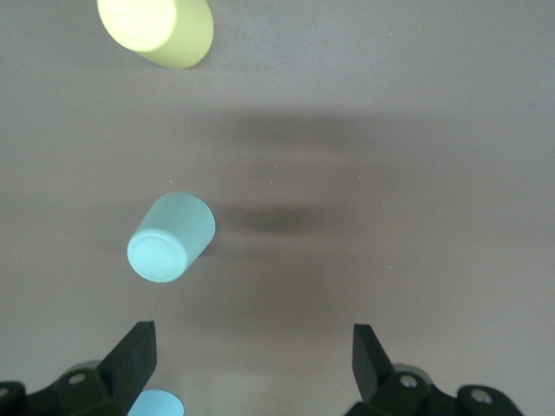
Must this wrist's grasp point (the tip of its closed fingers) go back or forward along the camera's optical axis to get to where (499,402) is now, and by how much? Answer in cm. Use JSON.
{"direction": "back", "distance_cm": 7.1}

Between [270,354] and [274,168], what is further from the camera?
[270,354]

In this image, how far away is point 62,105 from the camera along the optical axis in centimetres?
33.9

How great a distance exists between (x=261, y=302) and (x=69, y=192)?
0.841ft

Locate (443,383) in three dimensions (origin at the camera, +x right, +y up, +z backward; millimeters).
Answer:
(227, -241, -460)

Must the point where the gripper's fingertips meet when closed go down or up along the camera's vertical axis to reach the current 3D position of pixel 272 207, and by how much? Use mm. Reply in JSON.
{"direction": "up", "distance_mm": 62}

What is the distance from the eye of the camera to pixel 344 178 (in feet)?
1.176

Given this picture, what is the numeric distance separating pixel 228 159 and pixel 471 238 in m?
0.287

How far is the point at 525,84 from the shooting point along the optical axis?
1.051 ft

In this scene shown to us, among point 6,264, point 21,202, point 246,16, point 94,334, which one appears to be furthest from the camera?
point 94,334

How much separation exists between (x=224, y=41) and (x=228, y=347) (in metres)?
0.370

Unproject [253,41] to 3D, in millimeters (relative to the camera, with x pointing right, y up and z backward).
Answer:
(-24, 158, -313)

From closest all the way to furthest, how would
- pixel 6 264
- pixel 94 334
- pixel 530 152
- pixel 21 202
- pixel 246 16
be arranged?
pixel 246 16, pixel 530 152, pixel 21 202, pixel 6 264, pixel 94 334

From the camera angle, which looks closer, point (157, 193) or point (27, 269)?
point (157, 193)

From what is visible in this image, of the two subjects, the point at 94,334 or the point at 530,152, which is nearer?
the point at 530,152

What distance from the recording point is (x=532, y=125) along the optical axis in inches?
13.13

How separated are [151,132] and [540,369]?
574 millimetres

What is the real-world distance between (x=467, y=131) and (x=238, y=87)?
0.235 meters

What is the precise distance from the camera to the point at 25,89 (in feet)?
1.098

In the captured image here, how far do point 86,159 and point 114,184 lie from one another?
0.037m

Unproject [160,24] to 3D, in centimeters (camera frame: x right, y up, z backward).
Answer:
(-8.5, 13.2, -23.8)

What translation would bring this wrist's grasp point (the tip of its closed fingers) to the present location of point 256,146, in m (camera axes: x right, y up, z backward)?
(-0.014, 0.126, -0.185)

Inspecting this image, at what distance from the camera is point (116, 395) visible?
116 mm

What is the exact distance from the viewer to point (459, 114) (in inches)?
13.07

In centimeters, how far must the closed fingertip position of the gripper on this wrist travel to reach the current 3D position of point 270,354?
31.6

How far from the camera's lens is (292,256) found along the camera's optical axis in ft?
1.293

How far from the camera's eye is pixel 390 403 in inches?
3.74
